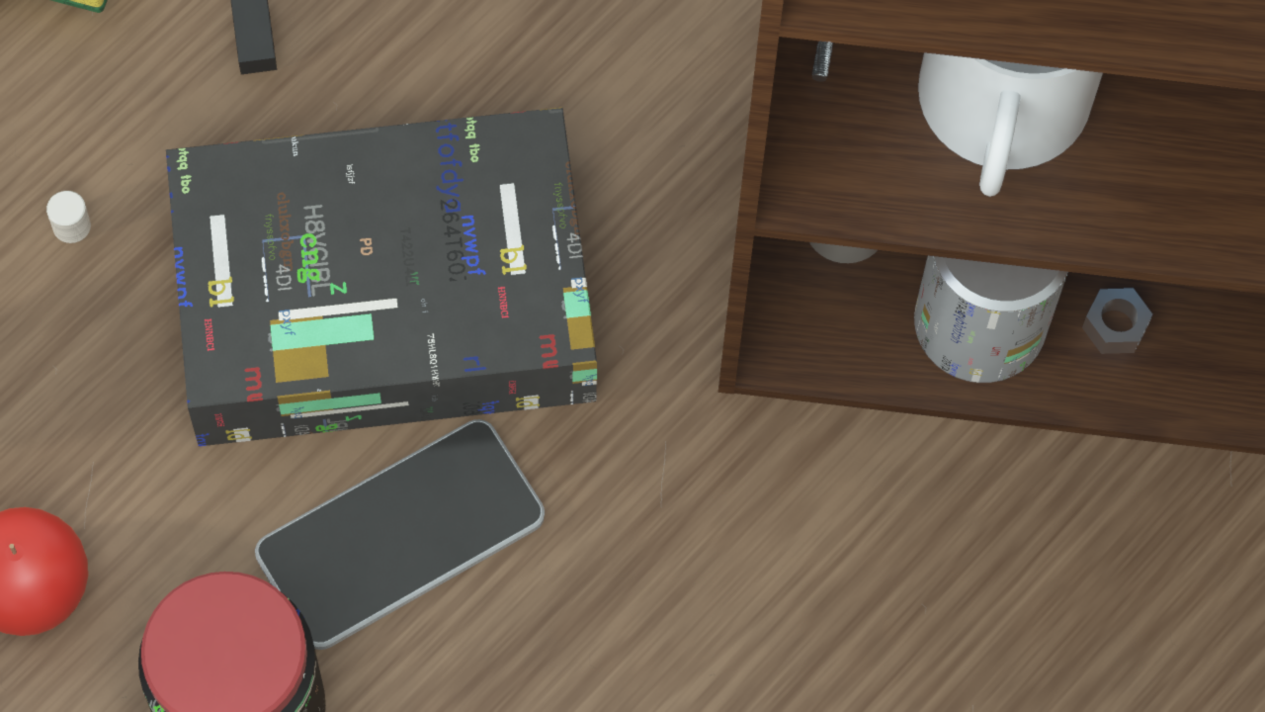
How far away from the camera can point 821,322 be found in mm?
1907

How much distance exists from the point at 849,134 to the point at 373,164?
0.996 feet

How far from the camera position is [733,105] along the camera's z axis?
6.455ft

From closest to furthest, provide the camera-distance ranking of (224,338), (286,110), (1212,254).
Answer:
(1212,254), (224,338), (286,110)

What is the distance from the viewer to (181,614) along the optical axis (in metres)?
1.728

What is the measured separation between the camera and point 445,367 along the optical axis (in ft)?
6.030

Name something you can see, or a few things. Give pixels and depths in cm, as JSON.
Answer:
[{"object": "nut", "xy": [1123, 305], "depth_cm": 190.4}, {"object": "cylinder", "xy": [68, 217], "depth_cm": 190.5}]

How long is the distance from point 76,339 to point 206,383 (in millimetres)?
112

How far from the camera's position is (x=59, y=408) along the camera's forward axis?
1.889m

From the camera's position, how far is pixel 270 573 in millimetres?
1847

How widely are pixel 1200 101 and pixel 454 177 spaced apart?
417 millimetres

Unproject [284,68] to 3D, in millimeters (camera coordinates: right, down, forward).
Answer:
(-201, -166, 1971)

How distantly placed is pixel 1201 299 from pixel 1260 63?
437 millimetres

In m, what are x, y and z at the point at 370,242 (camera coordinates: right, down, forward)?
(-0.143, -0.062, 1.865)

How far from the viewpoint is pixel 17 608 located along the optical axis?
179.1 cm

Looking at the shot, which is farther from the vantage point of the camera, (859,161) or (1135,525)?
(1135,525)

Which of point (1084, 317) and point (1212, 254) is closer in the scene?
point (1212, 254)

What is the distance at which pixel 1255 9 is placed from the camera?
150.3 centimetres
